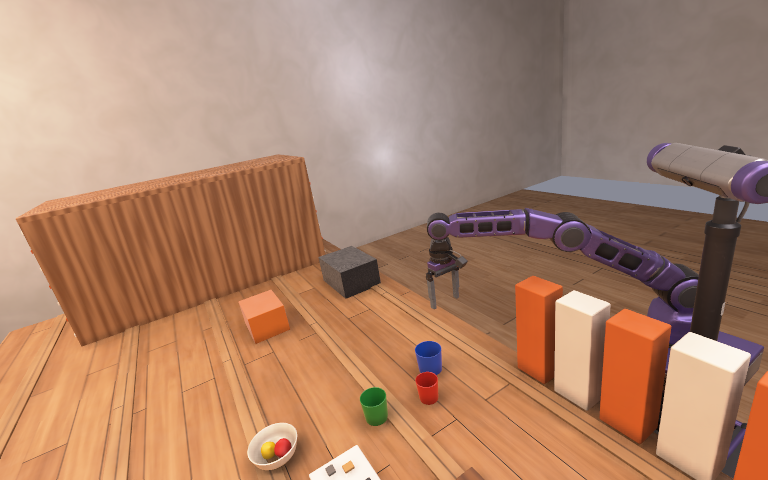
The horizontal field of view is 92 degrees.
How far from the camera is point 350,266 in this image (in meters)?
1.77

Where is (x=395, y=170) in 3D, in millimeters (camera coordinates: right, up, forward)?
(149, 899, 4780)

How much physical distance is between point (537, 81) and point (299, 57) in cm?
381.3

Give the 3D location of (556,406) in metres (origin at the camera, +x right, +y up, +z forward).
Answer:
(0.468, -0.452, 1.004)

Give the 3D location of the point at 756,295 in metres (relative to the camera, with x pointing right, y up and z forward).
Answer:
(2.651, -0.395, 2.630)

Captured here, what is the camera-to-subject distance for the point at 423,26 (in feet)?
14.84

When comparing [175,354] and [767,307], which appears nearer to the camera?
[175,354]

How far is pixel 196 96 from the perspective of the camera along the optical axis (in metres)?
3.47

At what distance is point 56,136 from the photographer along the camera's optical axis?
3033 millimetres

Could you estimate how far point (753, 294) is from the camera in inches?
104.17

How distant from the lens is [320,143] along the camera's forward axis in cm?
418.8

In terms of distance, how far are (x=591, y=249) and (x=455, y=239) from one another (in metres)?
3.50

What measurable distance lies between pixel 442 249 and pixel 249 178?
128.2 centimetres

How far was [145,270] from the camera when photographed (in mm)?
1781

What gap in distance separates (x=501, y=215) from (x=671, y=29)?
5.55 meters

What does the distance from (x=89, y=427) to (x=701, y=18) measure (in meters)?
6.57

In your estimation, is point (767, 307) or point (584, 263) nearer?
point (767, 307)

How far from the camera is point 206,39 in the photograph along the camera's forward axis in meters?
3.41

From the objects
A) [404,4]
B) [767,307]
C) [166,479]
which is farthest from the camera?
[404,4]

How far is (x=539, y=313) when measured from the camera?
1.02m

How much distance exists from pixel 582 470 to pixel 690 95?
5.68 m

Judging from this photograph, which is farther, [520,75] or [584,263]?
[520,75]

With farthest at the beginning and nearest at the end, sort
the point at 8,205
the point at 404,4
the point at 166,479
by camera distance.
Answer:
the point at 404,4
the point at 8,205
the point at 166,479
